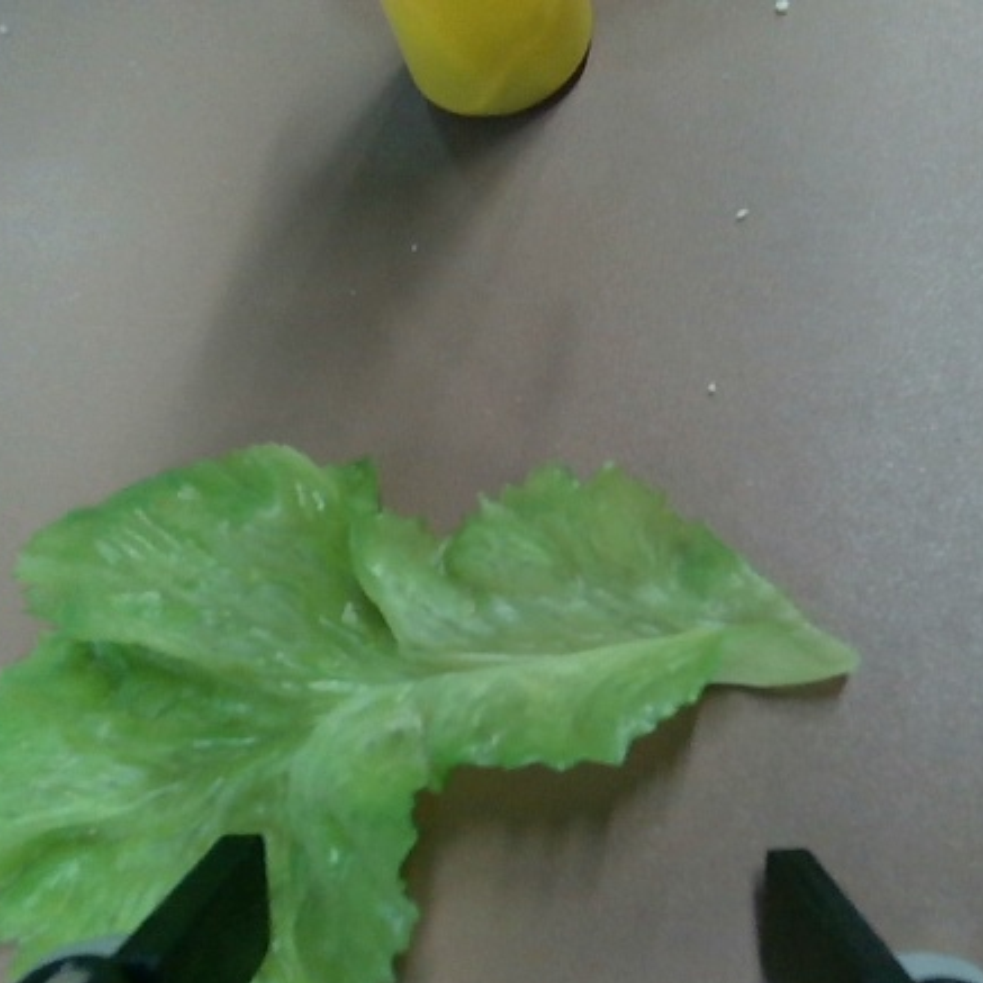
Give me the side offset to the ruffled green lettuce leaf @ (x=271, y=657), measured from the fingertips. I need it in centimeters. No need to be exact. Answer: Left: 5 centimeters.
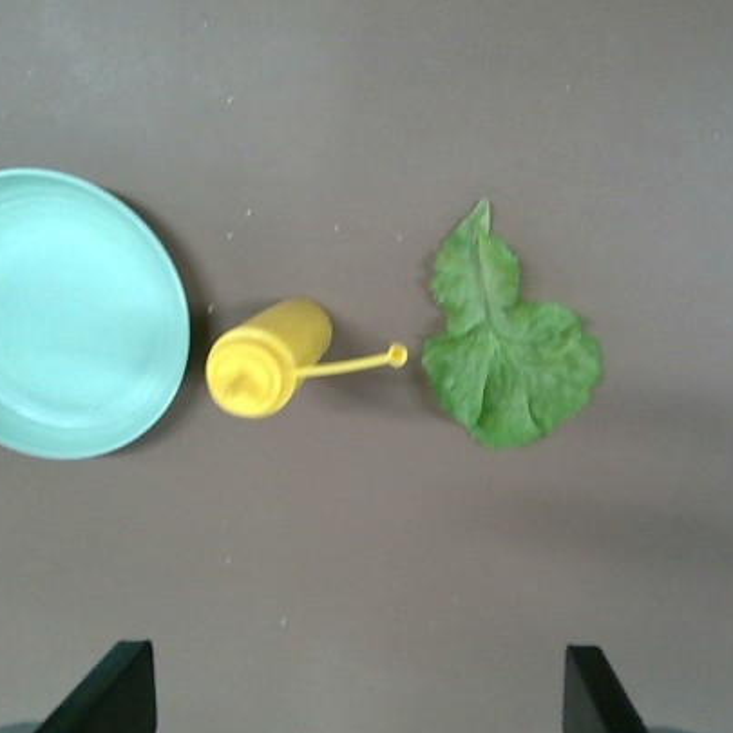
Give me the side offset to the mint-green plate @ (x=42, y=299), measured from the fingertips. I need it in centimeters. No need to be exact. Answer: Left: 25 centimeters.
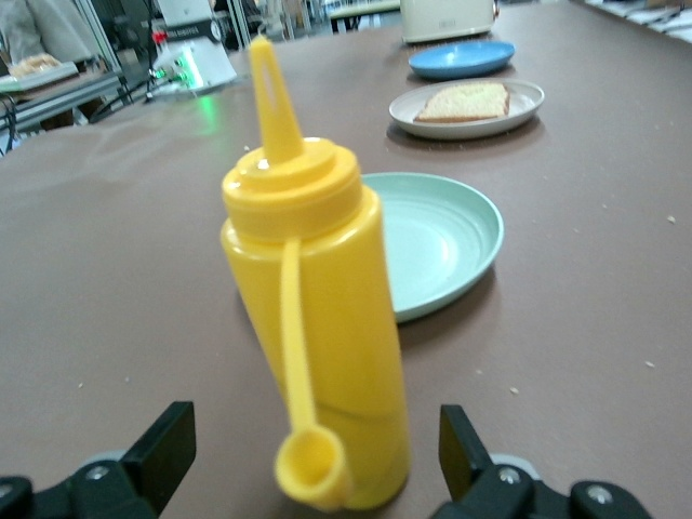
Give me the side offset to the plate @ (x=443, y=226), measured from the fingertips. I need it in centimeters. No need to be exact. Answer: Right: 9 centimeters.
